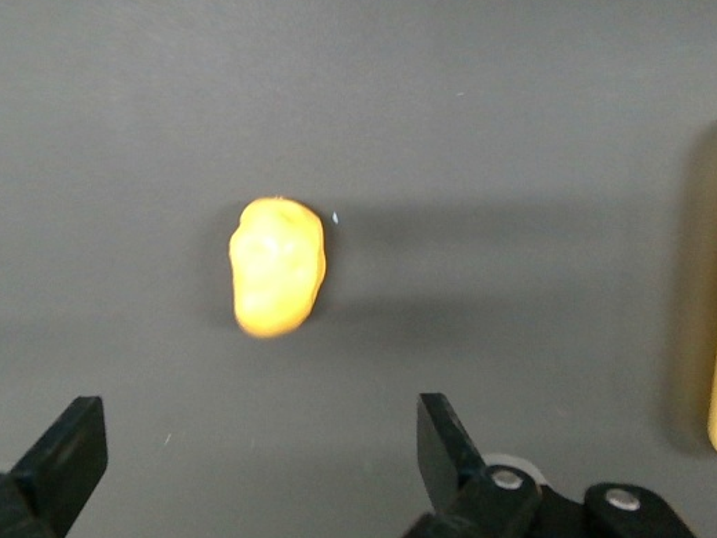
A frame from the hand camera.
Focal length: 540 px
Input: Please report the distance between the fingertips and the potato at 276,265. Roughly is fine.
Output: 0.17 meters.
